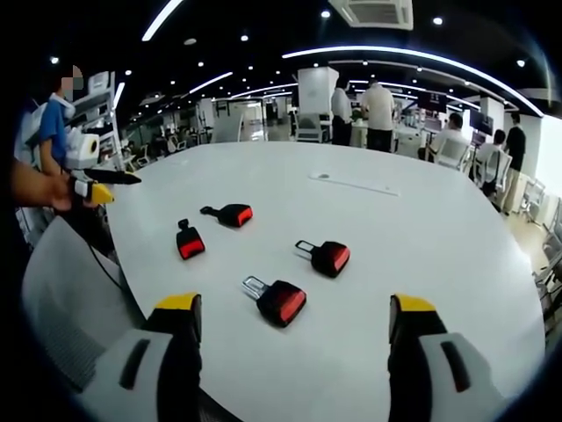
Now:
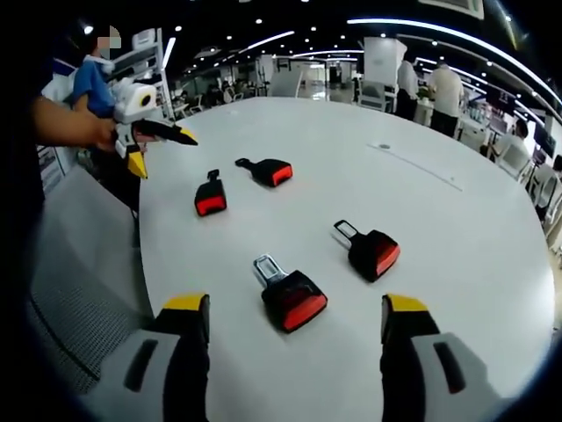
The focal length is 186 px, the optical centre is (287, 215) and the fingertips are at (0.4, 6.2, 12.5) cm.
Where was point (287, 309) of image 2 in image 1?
[279, 305]
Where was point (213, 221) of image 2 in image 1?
[196, 262]
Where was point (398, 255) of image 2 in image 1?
[349, 254]
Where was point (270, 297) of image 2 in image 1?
[263, 302]
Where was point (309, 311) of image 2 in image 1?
[295, 305]
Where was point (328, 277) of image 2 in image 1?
[300, 281]
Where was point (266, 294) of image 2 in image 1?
[260, 301]
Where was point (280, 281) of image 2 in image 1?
[268, 289]
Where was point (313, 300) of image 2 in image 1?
[296, 296]
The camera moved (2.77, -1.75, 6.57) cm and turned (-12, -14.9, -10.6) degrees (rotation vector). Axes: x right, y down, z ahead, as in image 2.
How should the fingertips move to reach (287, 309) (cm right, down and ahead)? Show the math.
In image 1: (279, 305)
Lens distortion: small
Corrected for the turn = (279, 305) rotated by (12, 14.9, 10.6) degrees = (315, 263)
Parallax in y = 263 - 309 = -46 px
Pixels from centre = 263 - 215 = 48 px
Depth = (focal length × move down - pixels from centre × move ahead) / parallax = (186 × (-1.75) - 48 × 6.57) / (-46) = (-325.5 - 315.36) / (-46) = -640.86 / (-46) = 13.9 cm
Right of the camera ≈ 0.0 cm
Down from the camera ≈ 7.7 cm
From the fingertips = (right, down, depth) - fingertips = (0.0, 7.7, 13.9) - (0.4, 6.2, 12.5) = (-0.4, 1.5, 1.4) cm
Would closing now pinch that exact spot? maybe
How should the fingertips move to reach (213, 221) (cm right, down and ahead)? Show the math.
In image 1: (196, 262)
Lens distortion: too large to triangulate
Depth by eye ≈ 27.1 cm
Right of the camera ≈ -11.4 cm
Down from the camera ≈ 1.0 cm
From the fingertips = (right, down, depth) - fingertips = (-11.4, 1.0, 27.1) - (0.4, 6.2, 12.5) = (-11.8, -5.2, 14.6) cm
Would closing now pinch that exact spot? no
